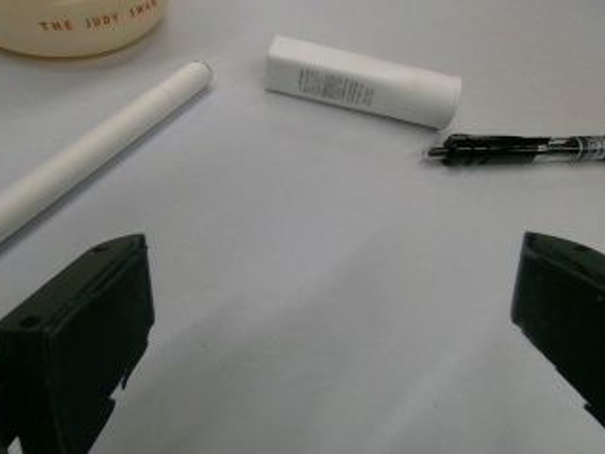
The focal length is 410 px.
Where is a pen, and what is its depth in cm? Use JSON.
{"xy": [554, 148], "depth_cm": 19.1}
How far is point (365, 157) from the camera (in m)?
0.18
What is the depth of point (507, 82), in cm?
23.5
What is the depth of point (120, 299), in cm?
7.8
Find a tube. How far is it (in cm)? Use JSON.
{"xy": [363, 82], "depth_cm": 18.4}
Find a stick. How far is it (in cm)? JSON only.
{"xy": [48, 176], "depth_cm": 14.1}
